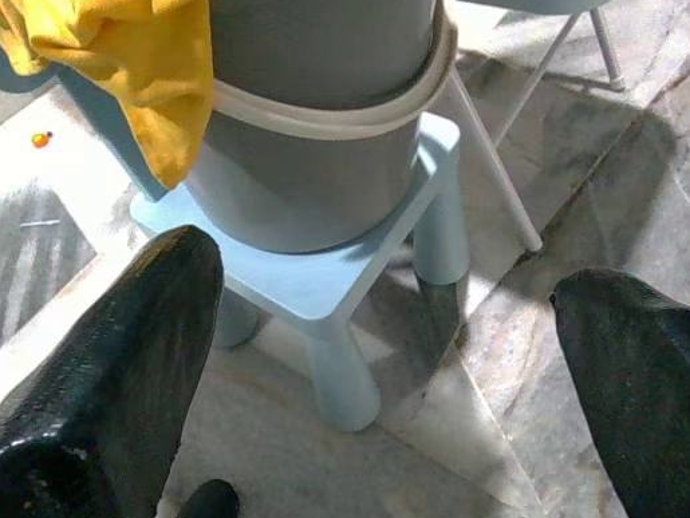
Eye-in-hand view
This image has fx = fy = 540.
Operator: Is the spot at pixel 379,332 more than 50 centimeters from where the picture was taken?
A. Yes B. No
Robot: A.
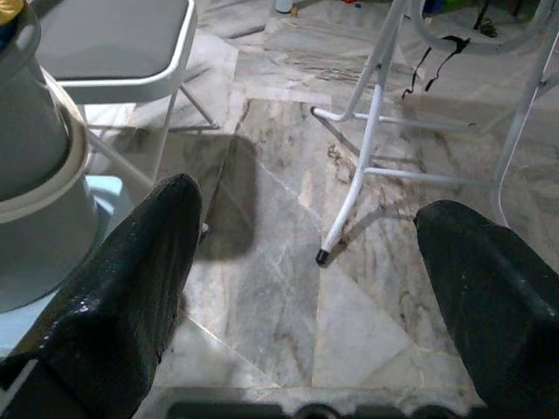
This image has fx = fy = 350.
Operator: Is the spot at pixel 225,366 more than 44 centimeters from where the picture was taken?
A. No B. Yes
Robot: B.
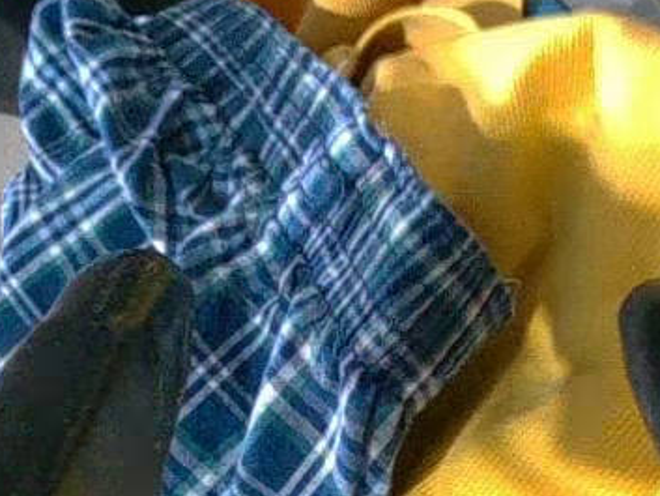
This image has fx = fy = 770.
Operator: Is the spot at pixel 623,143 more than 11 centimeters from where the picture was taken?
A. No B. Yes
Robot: B.
